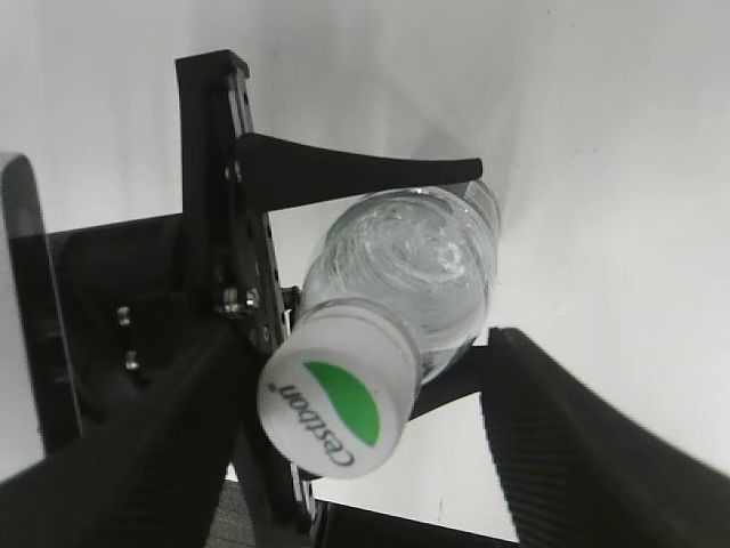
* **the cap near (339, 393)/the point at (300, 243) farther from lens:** point at (300, 243)
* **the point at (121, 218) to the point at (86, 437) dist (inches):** 10.9
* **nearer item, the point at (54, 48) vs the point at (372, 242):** point at (372, 242)
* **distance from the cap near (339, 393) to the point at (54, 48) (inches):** 11.6
